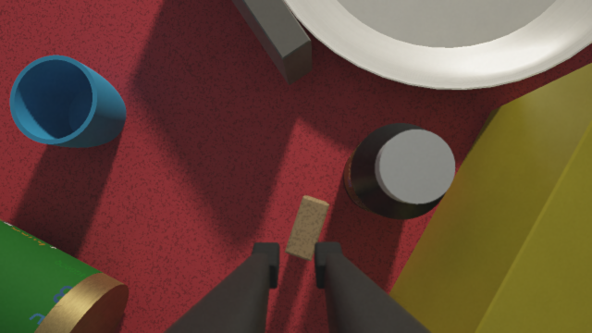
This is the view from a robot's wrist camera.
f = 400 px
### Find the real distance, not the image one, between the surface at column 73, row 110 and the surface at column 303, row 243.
around 0.199 m

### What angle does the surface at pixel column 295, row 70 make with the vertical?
around 0°

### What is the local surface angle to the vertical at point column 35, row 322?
around 67°

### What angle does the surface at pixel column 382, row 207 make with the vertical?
around 27°

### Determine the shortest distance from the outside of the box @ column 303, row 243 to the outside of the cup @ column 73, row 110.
around 0.129 m

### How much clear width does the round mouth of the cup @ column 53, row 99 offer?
around 0.046 m

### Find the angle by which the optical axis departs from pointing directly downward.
around 5°

